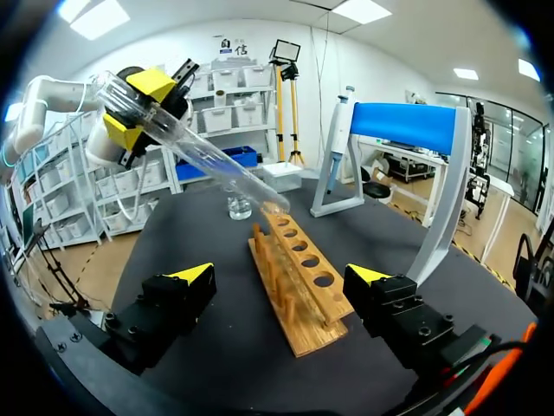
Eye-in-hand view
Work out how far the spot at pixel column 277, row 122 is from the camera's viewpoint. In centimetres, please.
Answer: 174.0 cm
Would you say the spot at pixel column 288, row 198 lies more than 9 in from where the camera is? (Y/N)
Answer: Y
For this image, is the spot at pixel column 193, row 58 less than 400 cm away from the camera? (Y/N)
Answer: Y
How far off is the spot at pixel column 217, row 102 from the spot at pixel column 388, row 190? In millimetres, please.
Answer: 1805 mm
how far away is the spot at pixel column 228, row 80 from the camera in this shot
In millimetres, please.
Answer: 1486 mm
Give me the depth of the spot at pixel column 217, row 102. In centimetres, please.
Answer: 142.5 cm
